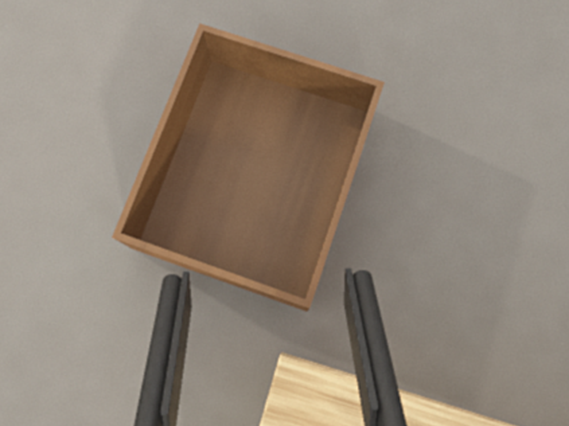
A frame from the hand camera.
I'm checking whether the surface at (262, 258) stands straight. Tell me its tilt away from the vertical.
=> ~90°.
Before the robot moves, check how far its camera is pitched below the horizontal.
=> ~80°.
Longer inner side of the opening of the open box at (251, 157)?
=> ~6.3 cm.
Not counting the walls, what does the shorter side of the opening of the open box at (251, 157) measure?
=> ~5.3 cm.
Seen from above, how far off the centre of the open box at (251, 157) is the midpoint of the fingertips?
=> ~3.8 cm.
